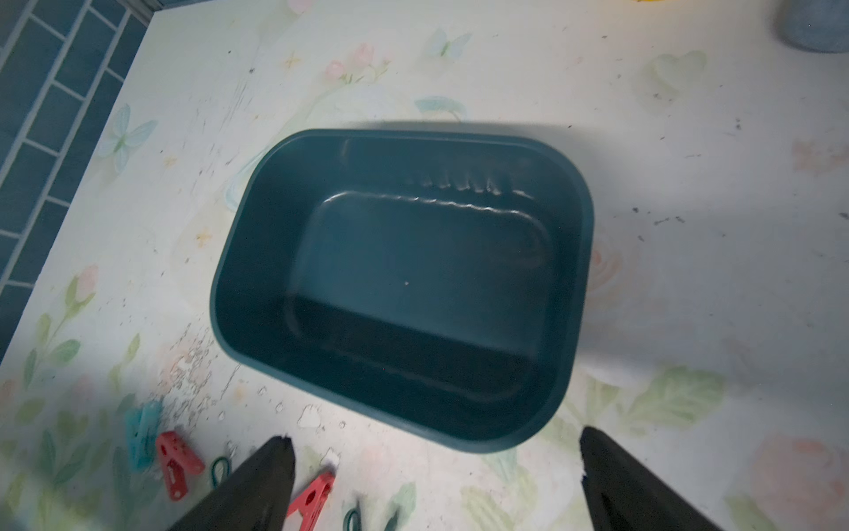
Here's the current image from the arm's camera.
Question: how much left or right till im lined up with the red clothespin at x=178, y=459
A) 0.223 m left
B) 0.223 m right
Answer: A

Question: How far away along the pointing direction is the teal clothespin at x=139, y=417 from the gripper fingertips?
A) 0.086 m
B) 0.140 m
Answer: B

Question: From what the wrist cam shows, up or down to be dead-on the red clothespin at x=178, y=459?
A) down
B) up
Answer: A

Question: Along the gripper's pointing direction, would the red clothespin at x=178, y=459 lie beyond a 0.06 m advance?
A) Yes
B) No
Answer: A

Question: Does the teal clothespin at x=139, y=417 appear on the left or right relative to the tool tip?
A) right
B) left
Answer: B

